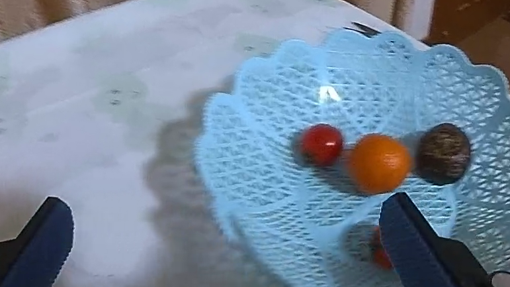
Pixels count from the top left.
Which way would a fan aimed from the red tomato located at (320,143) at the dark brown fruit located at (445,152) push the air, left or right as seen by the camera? right
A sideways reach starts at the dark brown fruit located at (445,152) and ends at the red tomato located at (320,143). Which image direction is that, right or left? left
